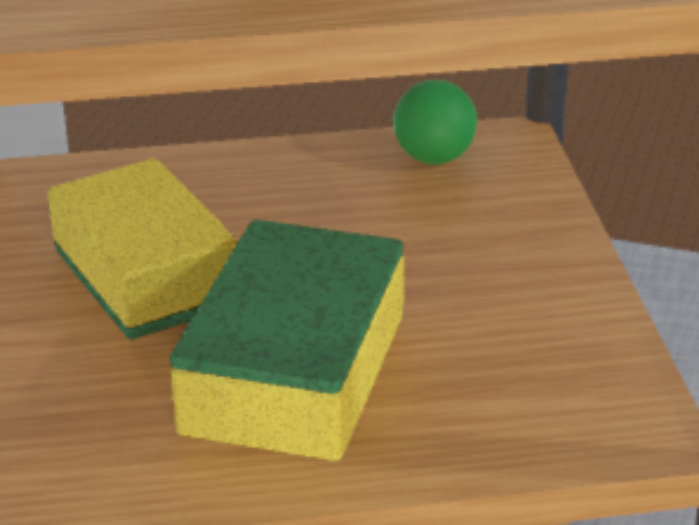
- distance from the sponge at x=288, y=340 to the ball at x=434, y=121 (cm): 20.6
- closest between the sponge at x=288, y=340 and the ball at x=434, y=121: sponge
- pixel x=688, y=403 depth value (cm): 69.5
